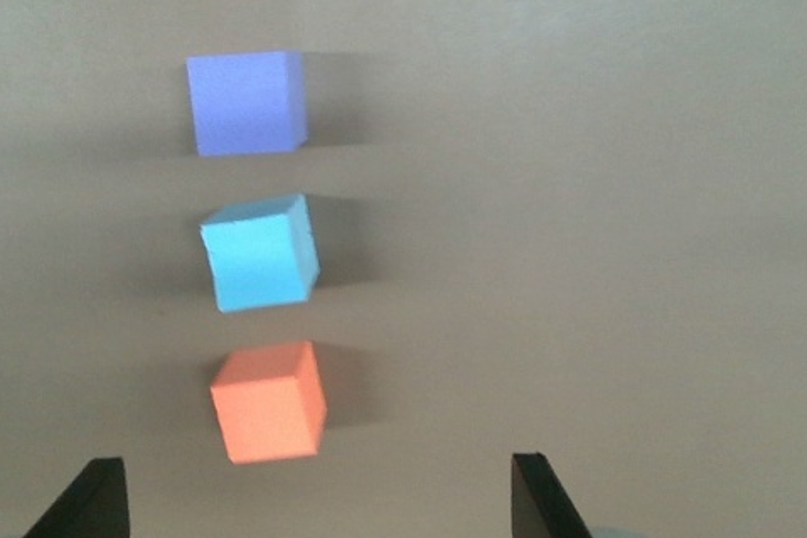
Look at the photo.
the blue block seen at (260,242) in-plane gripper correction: Left: 5cm / up: 2cm.
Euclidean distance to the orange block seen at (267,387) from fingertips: 29cm.
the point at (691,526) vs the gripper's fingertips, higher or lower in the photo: Lower.
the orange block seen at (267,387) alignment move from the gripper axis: Left: 5cm / down: 8cm.
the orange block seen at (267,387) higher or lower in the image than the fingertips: Higher.
